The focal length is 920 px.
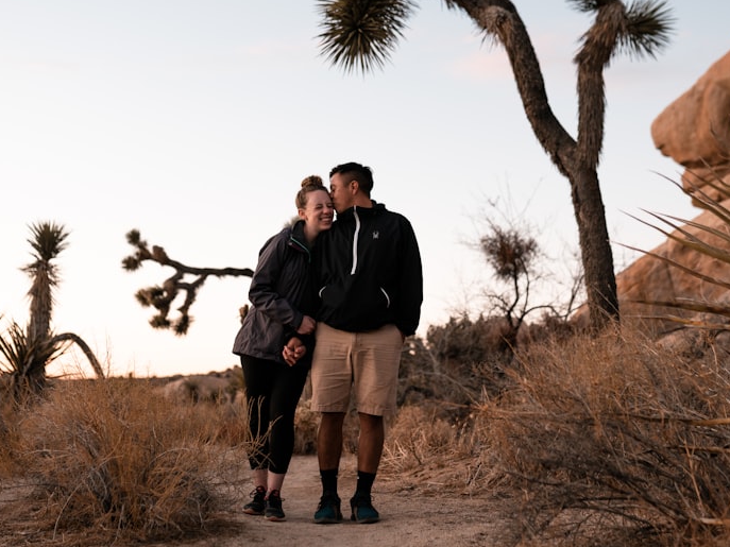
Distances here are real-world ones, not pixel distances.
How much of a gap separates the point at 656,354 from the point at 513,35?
801 cm

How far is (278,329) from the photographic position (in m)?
5.48

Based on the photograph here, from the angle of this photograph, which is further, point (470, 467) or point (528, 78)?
point (528, 78)

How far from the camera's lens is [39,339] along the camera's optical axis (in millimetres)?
10823

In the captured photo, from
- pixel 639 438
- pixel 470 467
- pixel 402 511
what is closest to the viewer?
pixel 639 438

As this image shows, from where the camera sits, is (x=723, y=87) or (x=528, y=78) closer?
(x=528, y=78)

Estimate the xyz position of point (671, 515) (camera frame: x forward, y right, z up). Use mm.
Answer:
(3745, 1238, -980)

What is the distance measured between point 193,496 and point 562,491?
2.15 meters

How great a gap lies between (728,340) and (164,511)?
6.78 meters

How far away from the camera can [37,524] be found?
16.4 ft

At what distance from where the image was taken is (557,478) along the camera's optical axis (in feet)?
15.2

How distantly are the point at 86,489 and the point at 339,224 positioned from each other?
208cm

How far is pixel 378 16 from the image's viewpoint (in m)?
13.1

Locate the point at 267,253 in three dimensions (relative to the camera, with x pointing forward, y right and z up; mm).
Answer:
(5583, -594, 123)

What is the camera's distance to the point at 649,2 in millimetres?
13165

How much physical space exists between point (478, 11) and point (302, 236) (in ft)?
27.4

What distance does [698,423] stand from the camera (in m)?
3.47

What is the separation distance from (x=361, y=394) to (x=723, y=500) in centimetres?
229

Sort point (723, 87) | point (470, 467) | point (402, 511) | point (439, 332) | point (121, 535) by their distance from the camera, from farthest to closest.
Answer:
point (723, 87) → point (439, 332) → point (470, 467) → point (402, 511) → point (121, 535)

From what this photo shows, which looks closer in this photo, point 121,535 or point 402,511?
point 121,535

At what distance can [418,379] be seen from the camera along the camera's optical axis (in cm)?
1018

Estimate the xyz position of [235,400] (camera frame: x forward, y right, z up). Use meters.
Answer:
(14.89, -2.10, -2.06)

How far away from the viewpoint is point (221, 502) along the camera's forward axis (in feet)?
17.1
